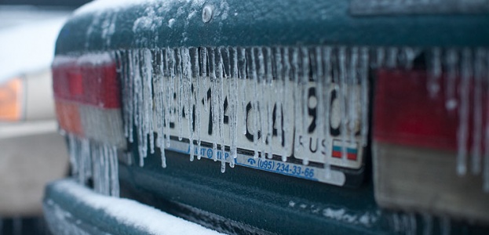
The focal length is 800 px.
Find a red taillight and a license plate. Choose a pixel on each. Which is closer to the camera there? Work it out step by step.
Red taillight: pixel (89, 97), depth ≈ 153.8 cm
License plate: pixel (278, 124), depth ≈ 117.1 cm
Depths: 117.1 < 153.8
Closer: license plate
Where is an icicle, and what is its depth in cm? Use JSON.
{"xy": [327, 106], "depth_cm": 109.4}
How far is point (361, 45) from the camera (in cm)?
103.8
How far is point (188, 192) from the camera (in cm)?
140.0
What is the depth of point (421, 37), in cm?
98.7
